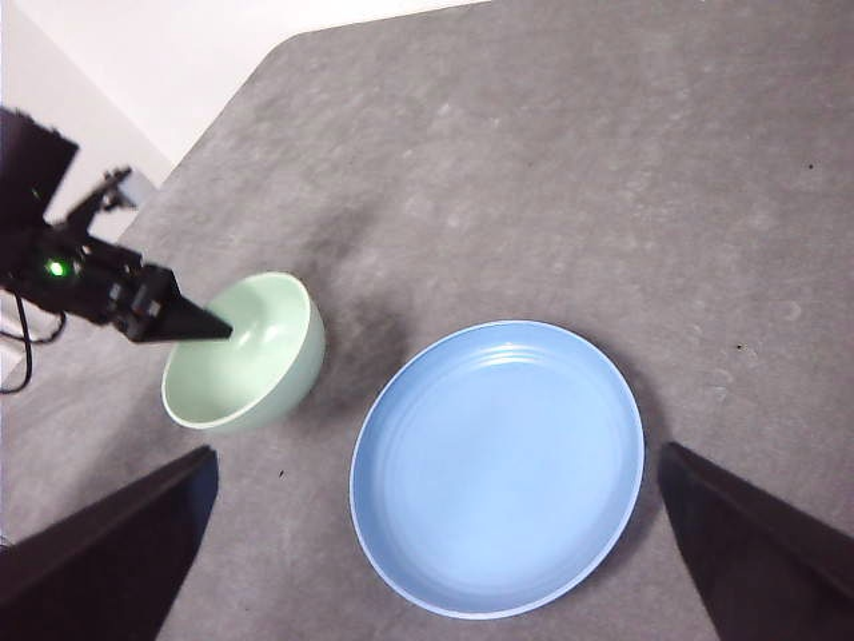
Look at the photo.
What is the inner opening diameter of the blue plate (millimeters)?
190
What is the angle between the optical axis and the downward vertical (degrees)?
44
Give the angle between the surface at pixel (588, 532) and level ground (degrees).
26
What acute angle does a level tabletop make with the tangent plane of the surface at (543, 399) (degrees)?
5
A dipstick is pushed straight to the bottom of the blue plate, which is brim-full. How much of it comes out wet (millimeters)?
21
